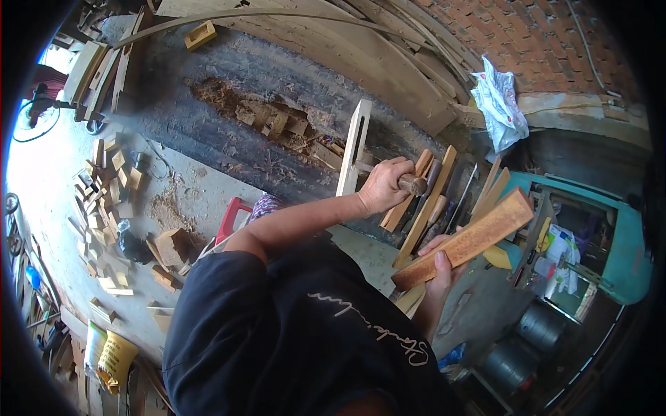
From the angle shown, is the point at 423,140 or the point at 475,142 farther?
the point at 475,142

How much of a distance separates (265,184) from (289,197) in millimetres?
74

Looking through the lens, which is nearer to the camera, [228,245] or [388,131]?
[228,245]

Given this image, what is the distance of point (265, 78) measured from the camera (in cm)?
47.4

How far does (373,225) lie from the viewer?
64.5cm

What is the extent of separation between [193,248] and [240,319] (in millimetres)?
1262

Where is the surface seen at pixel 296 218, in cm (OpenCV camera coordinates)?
(-5.7, 1.5, 32.7)

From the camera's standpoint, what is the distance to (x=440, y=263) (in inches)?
11.17

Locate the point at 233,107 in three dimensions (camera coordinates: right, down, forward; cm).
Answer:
(-28.1, -28.8, 50.7)

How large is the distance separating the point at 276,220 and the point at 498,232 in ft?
1.046

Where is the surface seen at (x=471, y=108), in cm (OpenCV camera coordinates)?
(86.4, -62.7, 102.2)

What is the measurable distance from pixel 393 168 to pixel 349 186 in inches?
8.64

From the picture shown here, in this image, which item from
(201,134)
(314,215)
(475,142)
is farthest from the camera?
(475,142)

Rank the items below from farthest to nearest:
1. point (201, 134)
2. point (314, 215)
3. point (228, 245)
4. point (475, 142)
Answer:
1. point (475, 142)
2. point (201, 134)
3. point (314, 215)
4. point (228, 245)

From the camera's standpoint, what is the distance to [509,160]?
5.143 ft

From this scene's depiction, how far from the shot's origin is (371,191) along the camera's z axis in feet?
1.166

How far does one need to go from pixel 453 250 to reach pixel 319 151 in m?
1.037

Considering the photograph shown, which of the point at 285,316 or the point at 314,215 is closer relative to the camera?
the point at 285,316

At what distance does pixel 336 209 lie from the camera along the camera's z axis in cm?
34.6

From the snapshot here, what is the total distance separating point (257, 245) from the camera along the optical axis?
0.936ft

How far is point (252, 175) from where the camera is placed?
0.524 m

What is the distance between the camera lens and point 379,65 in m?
0.826

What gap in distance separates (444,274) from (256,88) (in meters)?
0.595
